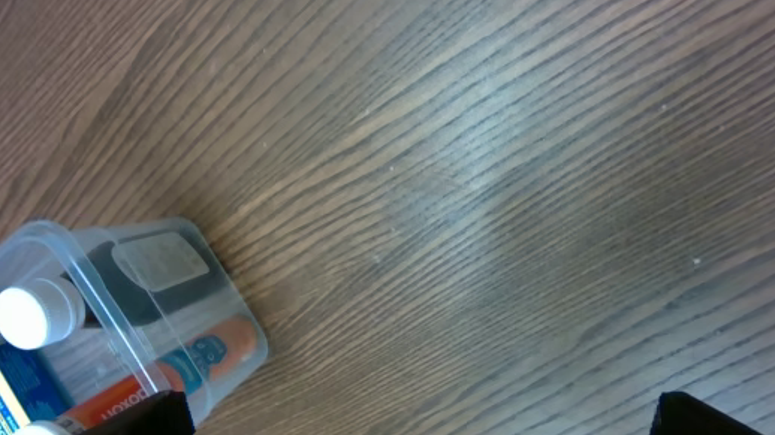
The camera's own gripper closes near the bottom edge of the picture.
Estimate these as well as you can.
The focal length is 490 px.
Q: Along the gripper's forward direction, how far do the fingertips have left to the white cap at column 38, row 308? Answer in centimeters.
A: 10.6 centimeters
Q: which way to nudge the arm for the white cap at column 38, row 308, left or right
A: left
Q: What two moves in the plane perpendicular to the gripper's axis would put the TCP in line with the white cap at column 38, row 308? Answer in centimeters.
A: 16.5 centimeters to the left / 4.2 centimeters down
